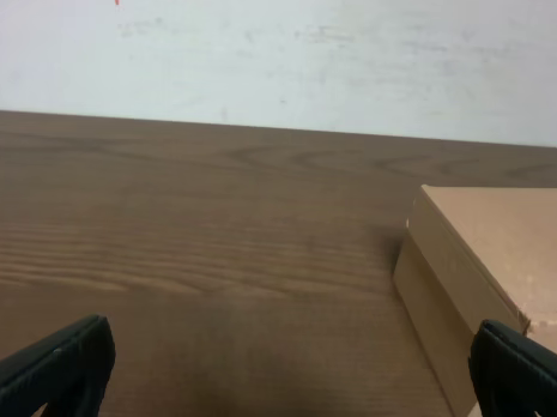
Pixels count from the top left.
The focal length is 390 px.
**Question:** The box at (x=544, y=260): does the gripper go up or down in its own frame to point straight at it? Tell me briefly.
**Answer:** Move the gripper down.

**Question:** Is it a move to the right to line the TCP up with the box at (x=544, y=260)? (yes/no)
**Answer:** yes

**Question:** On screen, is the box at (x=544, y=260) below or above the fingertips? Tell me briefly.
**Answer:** The box at (x=544, y=260) appears above the fingertips in the picture.

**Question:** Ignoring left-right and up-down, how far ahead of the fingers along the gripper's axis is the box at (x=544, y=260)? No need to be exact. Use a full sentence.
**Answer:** The axial distance from the jaws to the box at (x=544, y=260) is 0.12 m.

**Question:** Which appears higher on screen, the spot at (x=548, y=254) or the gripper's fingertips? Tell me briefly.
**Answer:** In the shot, the spot at (x=548, y=254) appears higher than the gripper's fingertips.

